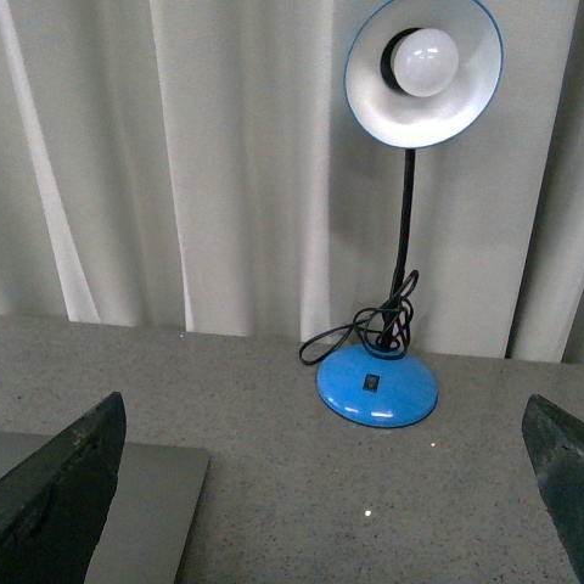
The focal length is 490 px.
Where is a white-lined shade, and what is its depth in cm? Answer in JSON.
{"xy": [421, 119], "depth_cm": 39.9}
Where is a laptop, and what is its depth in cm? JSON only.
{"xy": [147, 504], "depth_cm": 42.3}
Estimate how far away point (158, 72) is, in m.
0.495
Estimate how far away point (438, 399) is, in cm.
55.7
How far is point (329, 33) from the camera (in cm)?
45.0
